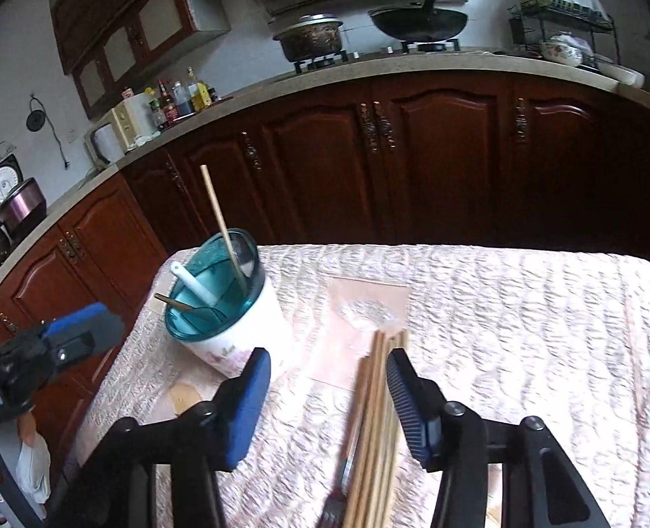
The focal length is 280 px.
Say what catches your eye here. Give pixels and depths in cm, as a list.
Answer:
- quilted pale pink tablecloth (529,323): 24.1 cm
- white handle (192,284): 28.6 cm
- pot (310,37): 72.1 cm
- utensil holder (229,323): 22.9 cm
- fork (335,508): 17.6 cm

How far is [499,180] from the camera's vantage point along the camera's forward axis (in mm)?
715

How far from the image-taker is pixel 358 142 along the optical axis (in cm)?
78.5

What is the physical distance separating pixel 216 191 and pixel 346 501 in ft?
3.58

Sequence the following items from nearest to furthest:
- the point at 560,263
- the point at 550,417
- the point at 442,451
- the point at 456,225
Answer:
1. the point at 442,451
2. the point at 550,417
3. the point at 560,263
4. the point at 456,225

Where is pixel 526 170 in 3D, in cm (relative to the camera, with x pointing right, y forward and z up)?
(59.5, 65.7, 28.8)

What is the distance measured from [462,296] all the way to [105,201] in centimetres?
143.6

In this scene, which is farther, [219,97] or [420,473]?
[219,97]

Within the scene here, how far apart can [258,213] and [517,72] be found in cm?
100.5

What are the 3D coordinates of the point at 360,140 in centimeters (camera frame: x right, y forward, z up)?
(10.5, 77.8, 36.7)

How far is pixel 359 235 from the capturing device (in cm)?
101.5

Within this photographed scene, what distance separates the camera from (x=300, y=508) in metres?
0.18

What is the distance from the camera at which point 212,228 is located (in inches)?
46.67

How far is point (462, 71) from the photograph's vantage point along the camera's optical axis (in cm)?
55.3

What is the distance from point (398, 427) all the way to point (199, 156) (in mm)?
1063

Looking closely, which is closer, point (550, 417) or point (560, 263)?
point (550, 417)

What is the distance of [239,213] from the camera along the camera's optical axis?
1090 millimetres

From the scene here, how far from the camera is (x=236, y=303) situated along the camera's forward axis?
28.1 centimetres
